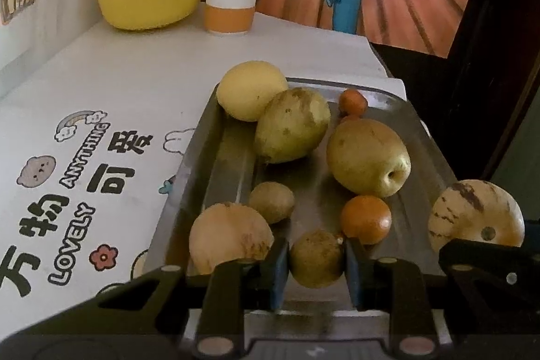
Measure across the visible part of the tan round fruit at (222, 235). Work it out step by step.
Physical size ≈ 4.3 cm
Endpoints: (188, 245), (267, 223)
Size in pixels = √((267 - 188)² + (245 - 223)²) = 82 px
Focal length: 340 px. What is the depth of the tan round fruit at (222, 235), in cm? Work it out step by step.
Depth = focal length × physical size / size in pixels = 340 × 4.3 / 82 = 17.8 cm
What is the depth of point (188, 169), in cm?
22.8
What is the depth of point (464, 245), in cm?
14.2
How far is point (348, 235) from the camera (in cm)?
21.1
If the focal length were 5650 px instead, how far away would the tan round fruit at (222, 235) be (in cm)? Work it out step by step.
Depth = focal length × physical size / size in pixels = 5650 × 4.3 / 82 = 296.3 cm
